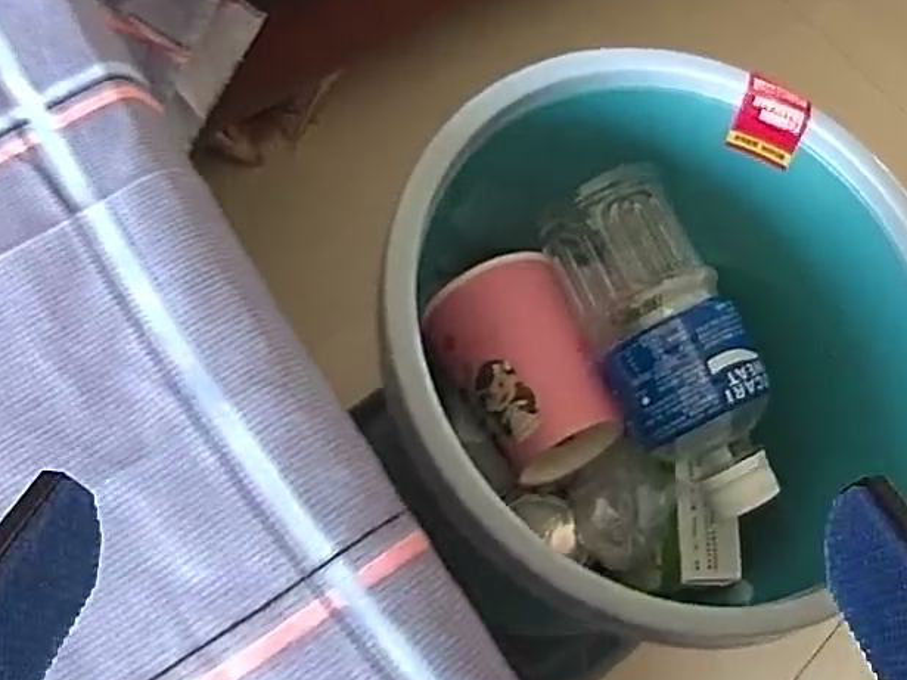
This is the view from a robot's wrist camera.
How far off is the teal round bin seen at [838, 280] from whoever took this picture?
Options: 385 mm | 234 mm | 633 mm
385 mm
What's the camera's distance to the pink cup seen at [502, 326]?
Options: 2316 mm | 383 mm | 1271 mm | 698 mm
383 mm
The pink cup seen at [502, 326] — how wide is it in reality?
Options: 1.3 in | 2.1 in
2.1 in
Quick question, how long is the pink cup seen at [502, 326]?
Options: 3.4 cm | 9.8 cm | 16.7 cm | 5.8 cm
9.8 cm
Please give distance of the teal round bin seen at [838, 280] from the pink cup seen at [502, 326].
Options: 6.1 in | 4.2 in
6.1 in
